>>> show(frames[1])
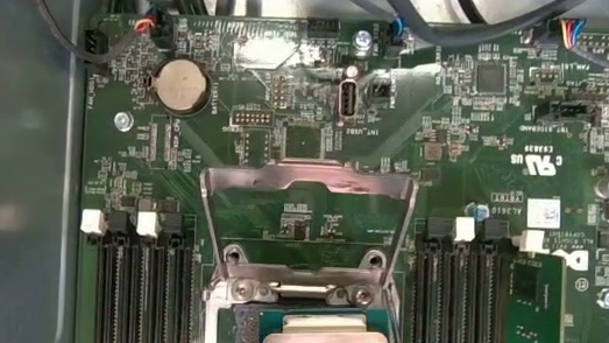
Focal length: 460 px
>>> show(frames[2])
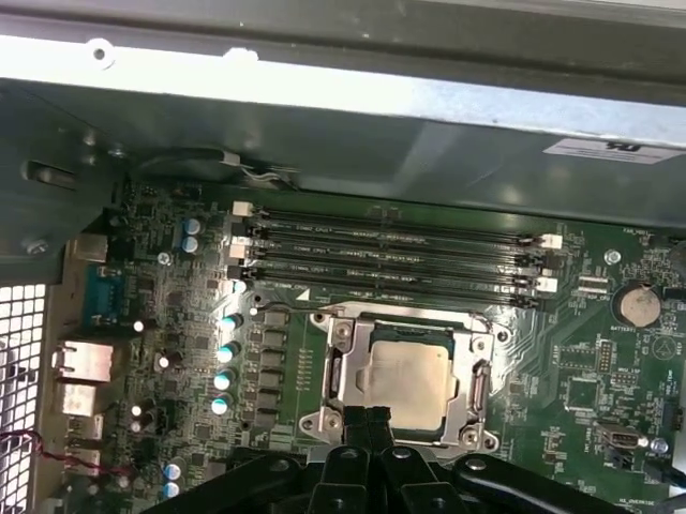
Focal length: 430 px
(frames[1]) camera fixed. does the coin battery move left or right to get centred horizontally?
right

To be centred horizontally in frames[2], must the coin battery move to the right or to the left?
left

